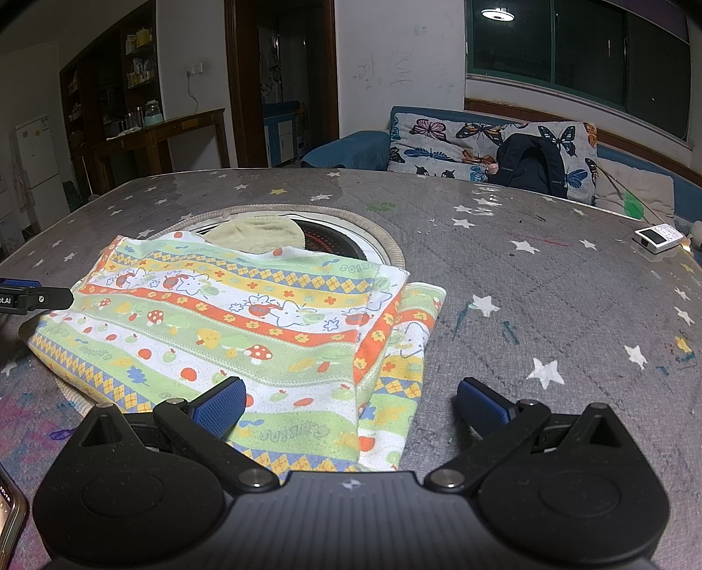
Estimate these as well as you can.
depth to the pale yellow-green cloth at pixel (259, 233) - 31.4 centimeters
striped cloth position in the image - (246, 325)
